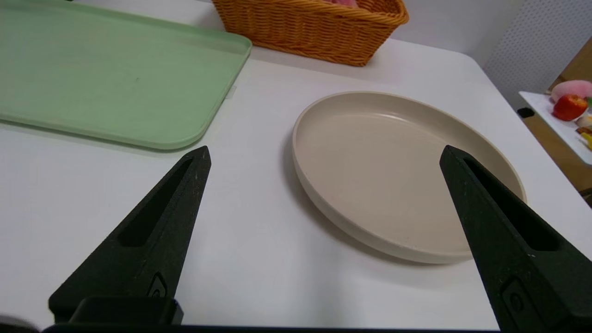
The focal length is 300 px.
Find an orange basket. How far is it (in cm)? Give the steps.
Location: (317, 29)
Endpoints: (234, 33), (391, 33)
Size in the image = 391 - 234 = 157 px
Actual size: about 23.1 cm
Distance from the camera = focal length * actual size / size in the image = 300 * 23.1 / 157 = 44.1 cm
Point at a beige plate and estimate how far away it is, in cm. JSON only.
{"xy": [371, 137], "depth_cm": 32.3}
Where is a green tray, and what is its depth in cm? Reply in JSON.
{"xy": [118, 77], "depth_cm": 34.5}
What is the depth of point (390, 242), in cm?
20.3
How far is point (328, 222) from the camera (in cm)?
24.0
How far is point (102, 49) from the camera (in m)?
0.386
